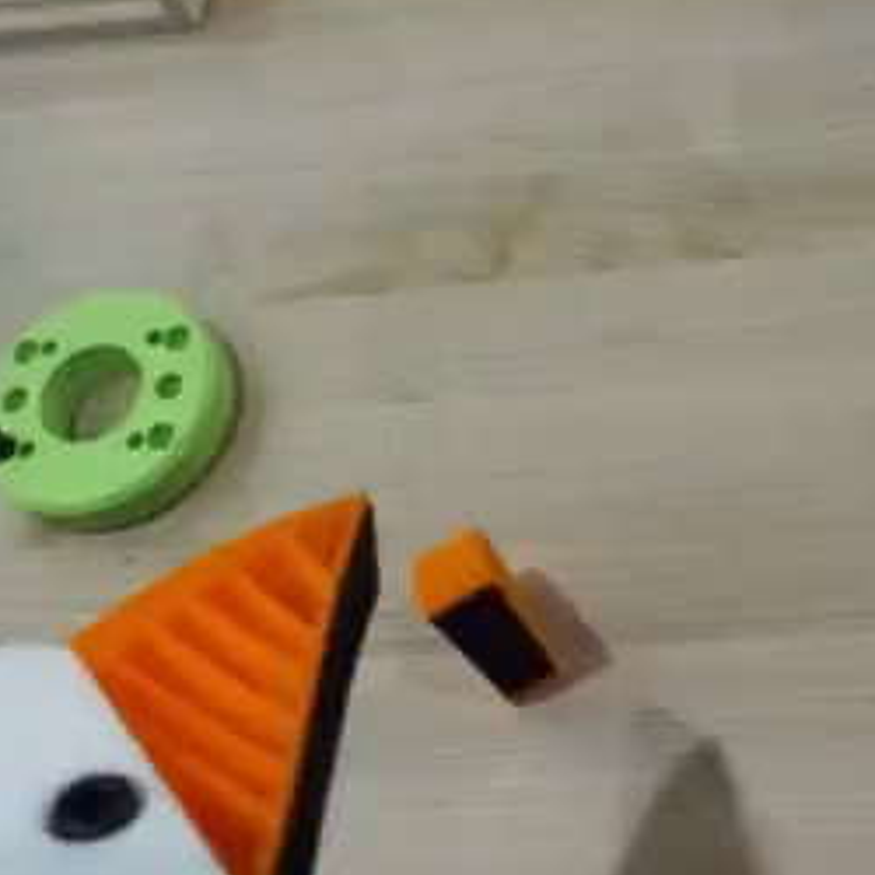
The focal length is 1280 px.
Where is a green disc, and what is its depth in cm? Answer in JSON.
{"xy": [106, 400], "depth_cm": 46.1}
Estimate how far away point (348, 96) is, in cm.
50.8
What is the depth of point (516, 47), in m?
0.504
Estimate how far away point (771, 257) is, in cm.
44.4
